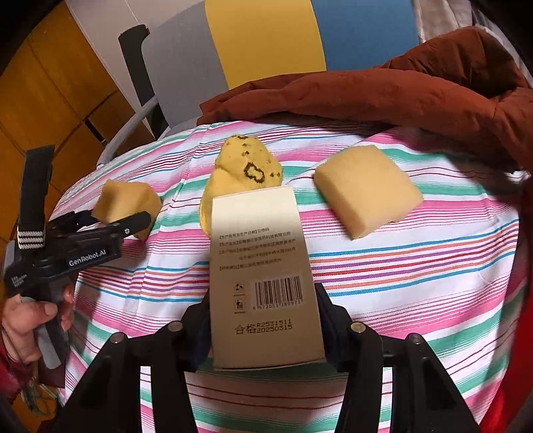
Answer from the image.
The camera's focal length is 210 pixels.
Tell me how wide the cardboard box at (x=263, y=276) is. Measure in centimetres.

~4.8 cm.

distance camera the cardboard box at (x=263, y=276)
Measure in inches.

~3.6 in.

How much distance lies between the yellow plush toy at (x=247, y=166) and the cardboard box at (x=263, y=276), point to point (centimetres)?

~7.1 cm.

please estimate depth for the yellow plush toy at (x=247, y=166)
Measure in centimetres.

~12.5 cm.

